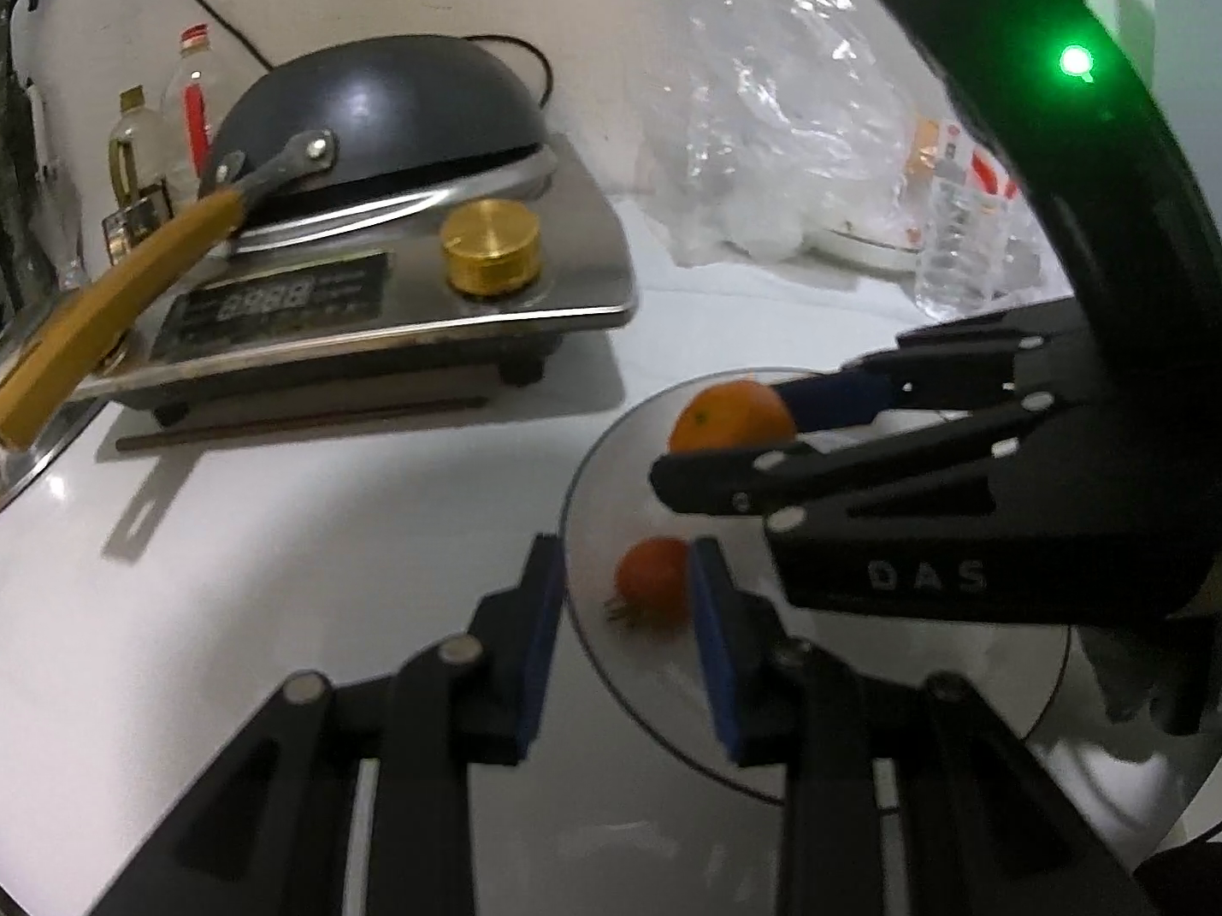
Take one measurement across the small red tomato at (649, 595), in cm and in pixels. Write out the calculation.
Physical size ≈ 2.6 cm
Opposite edges: (649, 538), (649, 629)
Size in pixels = 629 − 538 = 91 px
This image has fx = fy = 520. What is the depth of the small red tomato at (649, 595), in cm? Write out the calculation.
Distance = focal length × physical size / size in pixels = 520 × 2.6 / 91 = 14.9 cm
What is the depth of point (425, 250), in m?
0.209
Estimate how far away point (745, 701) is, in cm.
7.0
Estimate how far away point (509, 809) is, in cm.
11.0
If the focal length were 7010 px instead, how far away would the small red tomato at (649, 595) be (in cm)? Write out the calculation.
Distance = focal length × physical size / size in pixels = 7010 × 2.6 / 91 = 200.3 cm
